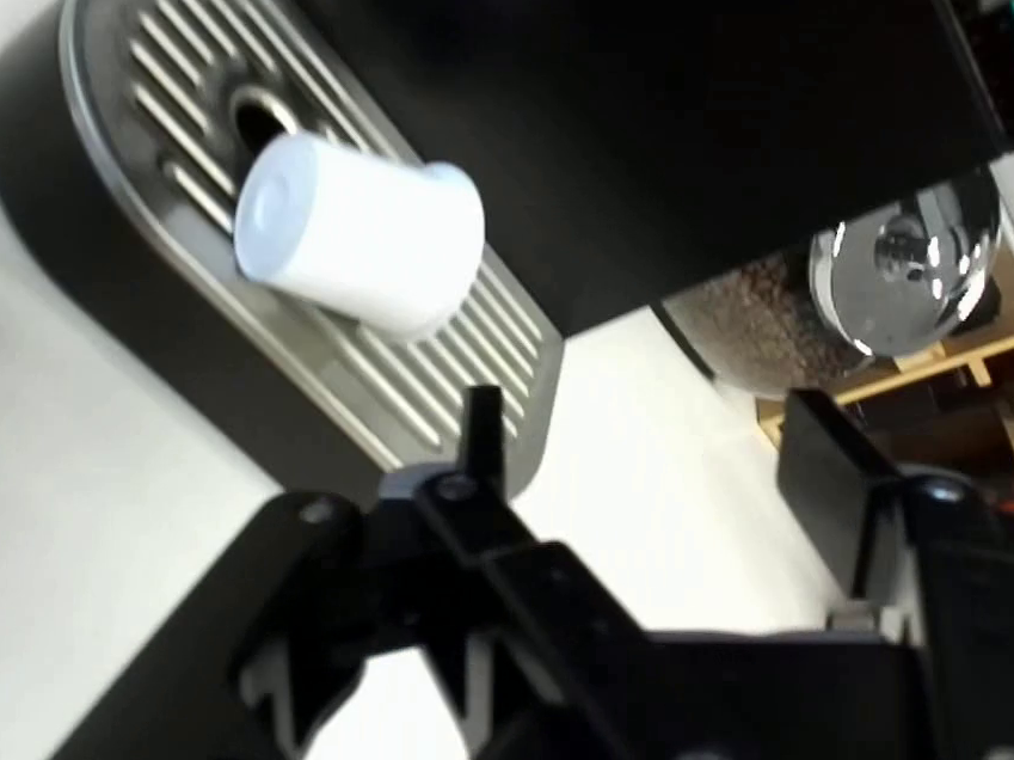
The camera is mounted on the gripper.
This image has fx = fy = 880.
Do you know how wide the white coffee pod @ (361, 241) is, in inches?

Approximately 1.6 in.

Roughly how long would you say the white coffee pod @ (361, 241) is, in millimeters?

Looks like 64 mm.

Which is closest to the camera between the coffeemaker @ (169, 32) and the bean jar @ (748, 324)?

The coffeemaker is closest.

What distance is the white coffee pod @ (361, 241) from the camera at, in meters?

Depth: 0.215 m.

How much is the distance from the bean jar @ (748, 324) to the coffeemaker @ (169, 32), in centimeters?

About 42.0 cm apart.

